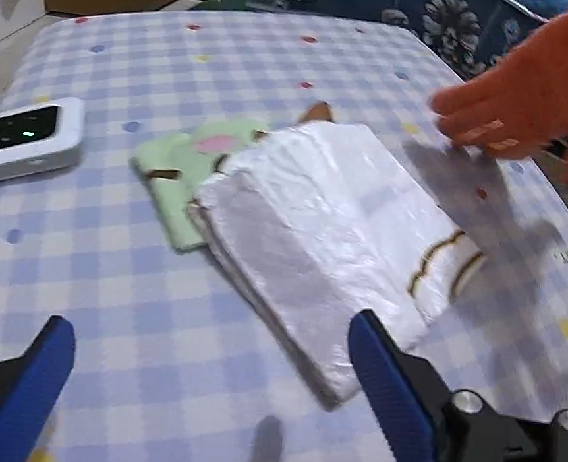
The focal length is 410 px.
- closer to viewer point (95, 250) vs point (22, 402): Point (22, 402).
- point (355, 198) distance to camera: 0.20 m.
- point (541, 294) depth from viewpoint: 0.21 m.
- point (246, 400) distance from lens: 0.15 m.
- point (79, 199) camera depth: 0.20 m.
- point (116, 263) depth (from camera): 0.18 m.
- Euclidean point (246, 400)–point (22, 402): 0.09 m.
